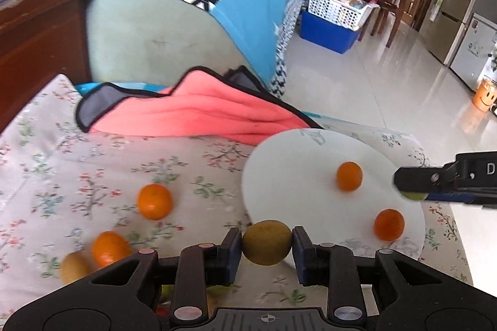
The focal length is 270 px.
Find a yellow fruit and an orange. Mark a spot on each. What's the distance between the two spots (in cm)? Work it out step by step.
Yellow fruit: at (267, 241), depth: about 14.5 cm
Orange: at (155, 199), depth: about 21.7 cm
Difference in the image plane: about 9.6 cm
Depth difference = 21.7 - 14.5 = 7.2 cm
Straight-line distance = sqrt(difference in the image plane^2 + depth difference^2) = sqrt(9.6^2 + 7.2^2) = 12.0 cm
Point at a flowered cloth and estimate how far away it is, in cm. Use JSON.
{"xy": [51, 185], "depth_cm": 22.0}
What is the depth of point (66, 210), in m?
0.20
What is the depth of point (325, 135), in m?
0.34
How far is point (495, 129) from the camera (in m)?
1.54
